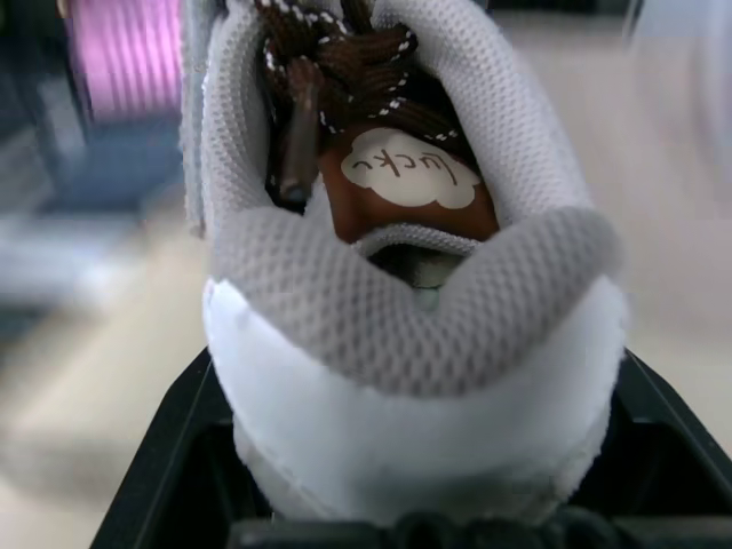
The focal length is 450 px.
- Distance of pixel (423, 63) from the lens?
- It's about 7.9 centimetres away.
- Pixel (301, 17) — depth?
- About 7.0 centimetres.
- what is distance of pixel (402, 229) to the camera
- Pixel (402, 229) sits about 7.8 centimetres away.
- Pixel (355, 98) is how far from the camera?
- About 7.8 centimetres from the camera.
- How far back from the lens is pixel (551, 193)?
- Somewhere near 6.4 centimetres.
